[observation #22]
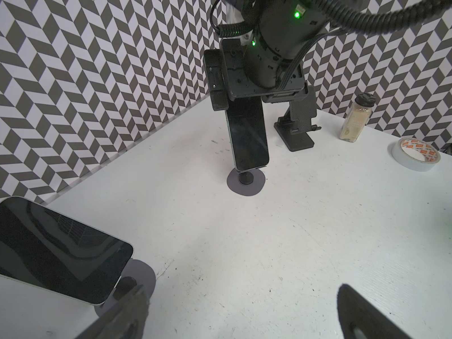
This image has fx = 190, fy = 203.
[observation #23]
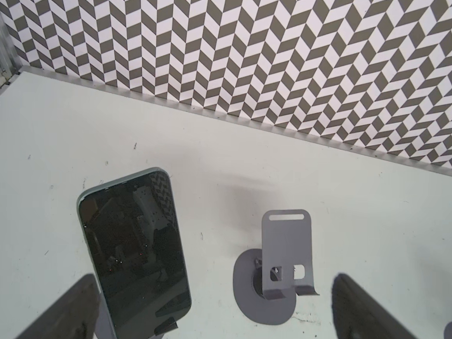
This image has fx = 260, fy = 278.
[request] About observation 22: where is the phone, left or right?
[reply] Left.
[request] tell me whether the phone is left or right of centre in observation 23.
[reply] Left.
